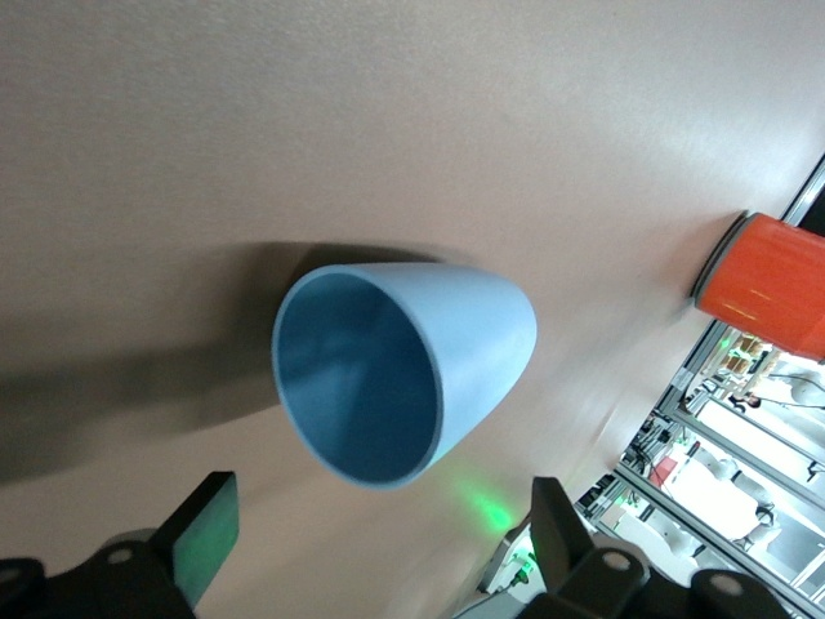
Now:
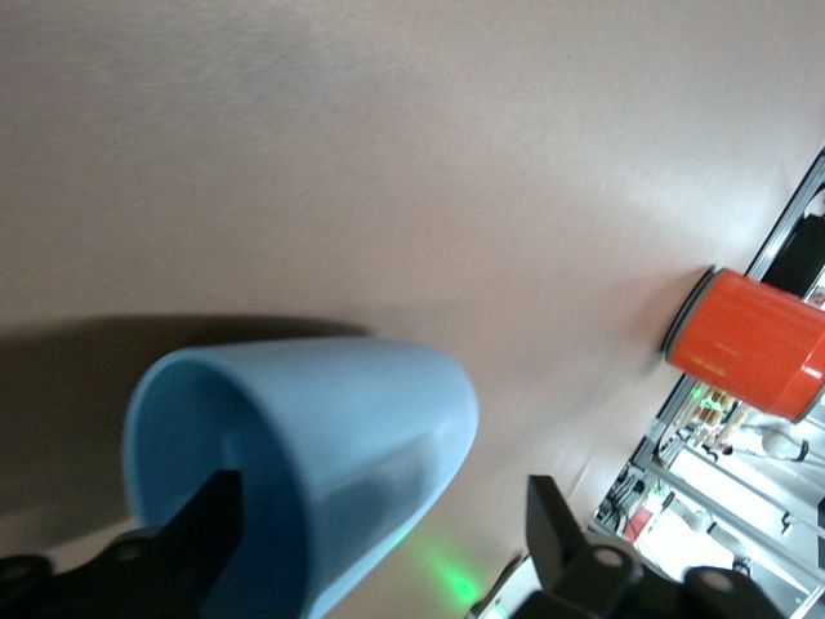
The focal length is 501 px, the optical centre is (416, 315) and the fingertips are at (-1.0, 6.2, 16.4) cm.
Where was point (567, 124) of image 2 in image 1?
[611, 75]
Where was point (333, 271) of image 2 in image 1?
[419, 209]
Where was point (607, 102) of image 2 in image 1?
[648, 53]
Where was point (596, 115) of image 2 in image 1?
[637, 65]
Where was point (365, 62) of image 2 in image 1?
[454, 32]
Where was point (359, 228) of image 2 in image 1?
[440, 172]
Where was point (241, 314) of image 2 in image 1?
[354, 242]
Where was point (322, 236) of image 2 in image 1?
[414, 179]
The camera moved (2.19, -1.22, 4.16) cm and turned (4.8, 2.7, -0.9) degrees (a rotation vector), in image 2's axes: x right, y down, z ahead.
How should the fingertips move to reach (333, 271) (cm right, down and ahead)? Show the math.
In image 1: (419, 209)
Lens distortion: small
Corrected for the turn = (419, 209) rotated by (-4.8, -2.7, 0.9) degrees = (397, 252)
Parallax in x = 397 - 333 = 64 px
Pixels from centre = 397 - 416 = -19 px
Depth = (focal length * move right - pixels from centre * move ahead) / parallax = (501 * 2.19 - (-19) * 4.16) / 64 = (1097.19 - (-79.04)) / 64 = 1176.23 / 64 = 18.4 cm
Right of the camera = (x - centre x) * depth / focal length = (333 - 416) * 18.4 / 501 = -3.0 cm
Down from the camera = (y - centre y) * depth / focal length = (271 - 315) * 18.4 / 501 = -1.6 cm
Offset = (right, down, depth) - fingertips = (-3.0, -1.6, 18.4) - (-1.0, 6.2, 16.4) = (-2.0, -7.8, 2.0) cm
Between the fingers? no
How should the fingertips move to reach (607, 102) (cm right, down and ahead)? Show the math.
In image 1: (648, 53)
Lens distortion: small, but the shift is too small to rely on once the turn is undone
Depth by eye: about 27.3 cm
Right of the camera = (x - centre x) * depth / focal length = (607 - 416) * 27.3 / 501 = 10.4 cm
Down from the camera = (y - centre y) * depth / focal length = (102 - 315) * 27.3 / 501 = -11.6 cm
Offset = (right, down, depth) - fingertips = (10.4, -11.6, 27.3) - (-1.0, 6.2, 16.4) = (11.4, -17.8, 10.9) cm
Between the fingers? no
